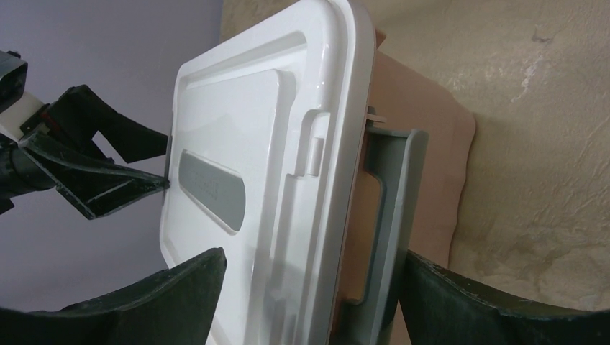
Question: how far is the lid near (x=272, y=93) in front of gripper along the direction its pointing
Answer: 2.1 inches

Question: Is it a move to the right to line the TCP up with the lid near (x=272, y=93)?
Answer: No

